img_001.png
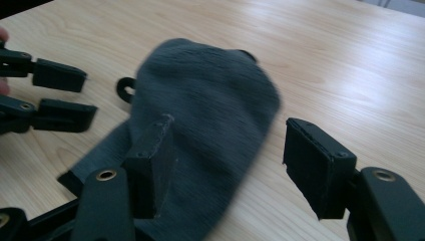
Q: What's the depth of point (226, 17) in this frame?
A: approximately 12.8 inches
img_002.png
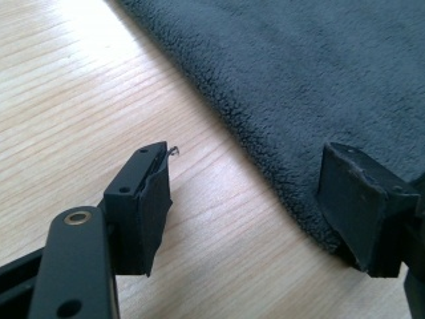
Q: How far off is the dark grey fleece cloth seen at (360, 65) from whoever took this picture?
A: approximately 5.3 inches
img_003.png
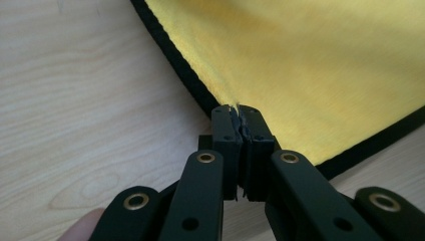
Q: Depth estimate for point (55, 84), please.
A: approximately 7.0 inches
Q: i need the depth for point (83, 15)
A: approximately 8.4 inches
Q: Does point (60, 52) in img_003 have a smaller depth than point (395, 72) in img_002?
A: no
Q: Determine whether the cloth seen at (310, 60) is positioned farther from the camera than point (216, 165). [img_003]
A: yes
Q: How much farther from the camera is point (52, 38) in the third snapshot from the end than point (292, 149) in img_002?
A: 7.4 inches
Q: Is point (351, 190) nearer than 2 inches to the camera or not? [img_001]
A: no
